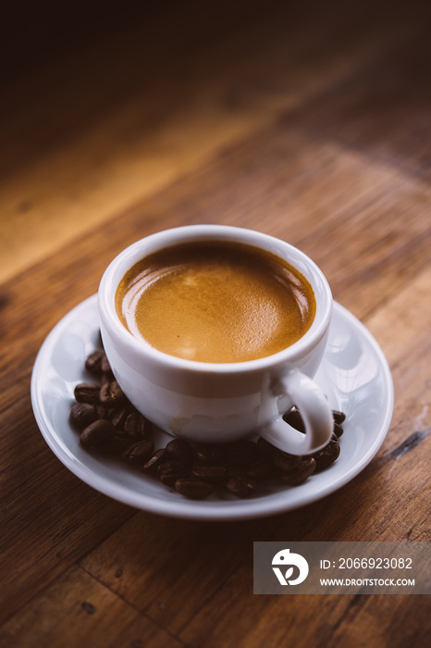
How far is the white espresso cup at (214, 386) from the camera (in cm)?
30.1
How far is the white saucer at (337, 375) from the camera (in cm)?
32.0
